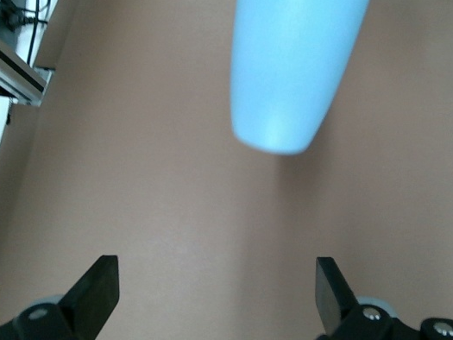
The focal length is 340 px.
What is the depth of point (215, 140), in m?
0.567
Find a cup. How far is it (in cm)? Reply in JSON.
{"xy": [293, 55], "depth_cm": 24.8}
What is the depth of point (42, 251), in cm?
50.1
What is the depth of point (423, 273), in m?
0.512
